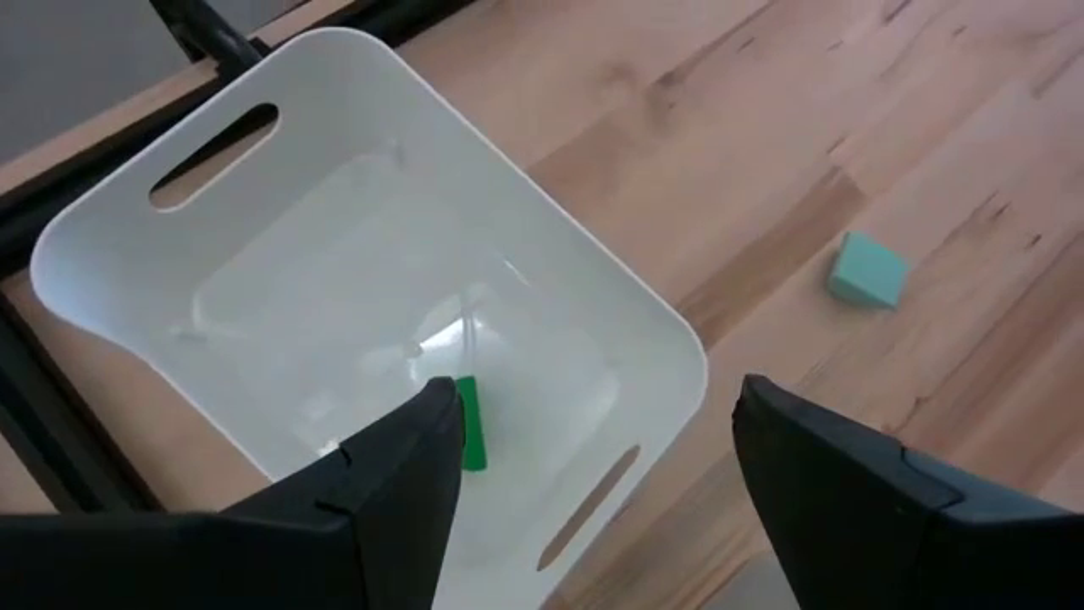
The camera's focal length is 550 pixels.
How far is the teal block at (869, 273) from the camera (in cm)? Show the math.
Real size ≈ 3.3 cm
Edge pixels: (858, 304), (880, 245)
Size in pixels = √((880 − 858)² + (304 − 245)²) = 63 px
Depth = focal length × real size ÷ size in pixels = 550 × 3.3 ÷ 63 = 28.8 cm
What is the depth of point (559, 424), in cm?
26.5
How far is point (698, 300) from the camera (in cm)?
28.8
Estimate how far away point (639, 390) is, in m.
0.27
